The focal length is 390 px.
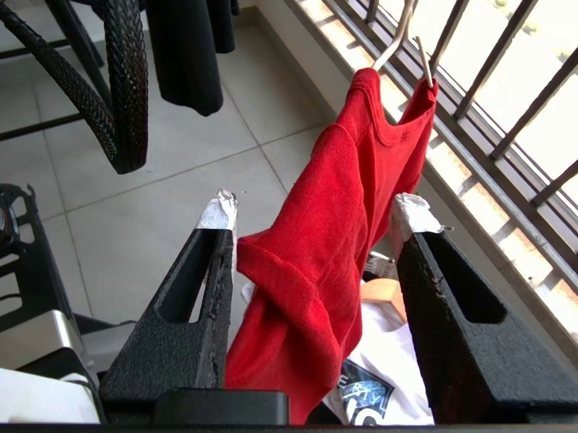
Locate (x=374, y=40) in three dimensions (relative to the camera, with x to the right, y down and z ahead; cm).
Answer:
(22.6, -46.4, 102.8)

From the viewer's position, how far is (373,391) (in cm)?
57.0

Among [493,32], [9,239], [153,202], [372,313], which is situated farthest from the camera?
[153,202]

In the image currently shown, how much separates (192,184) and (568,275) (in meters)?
0.919

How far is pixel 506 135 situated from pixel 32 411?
0.875 m

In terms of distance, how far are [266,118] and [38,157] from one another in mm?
714

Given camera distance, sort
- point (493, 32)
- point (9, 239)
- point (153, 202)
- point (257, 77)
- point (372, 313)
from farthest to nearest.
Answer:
point (257, 77) > point (153, 202) > point (493, 32) > point (372, 313) > point (9, 239)

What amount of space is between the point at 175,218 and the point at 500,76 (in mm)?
847

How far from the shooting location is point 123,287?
3.180 ft

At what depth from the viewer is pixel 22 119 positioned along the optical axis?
4.077 feet

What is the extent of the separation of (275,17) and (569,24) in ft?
3.051

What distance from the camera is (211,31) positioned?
0.570 meters

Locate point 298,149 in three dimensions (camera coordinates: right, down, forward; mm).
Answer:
(28, -204, 1191)

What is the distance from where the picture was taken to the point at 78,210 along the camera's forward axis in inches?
42.55

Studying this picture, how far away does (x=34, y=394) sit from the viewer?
12.75 inches

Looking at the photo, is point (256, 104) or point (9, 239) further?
point (256, 104)

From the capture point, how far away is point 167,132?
1.237 m

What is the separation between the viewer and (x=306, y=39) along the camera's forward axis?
118.8cm

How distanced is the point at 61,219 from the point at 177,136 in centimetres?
41.8

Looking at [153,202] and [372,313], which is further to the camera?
[153,202]

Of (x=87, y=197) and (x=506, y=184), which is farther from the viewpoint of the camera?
(x=87, y=197)

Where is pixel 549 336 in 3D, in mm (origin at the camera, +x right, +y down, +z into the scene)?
(484, 223, 722)

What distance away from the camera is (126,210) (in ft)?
3.550
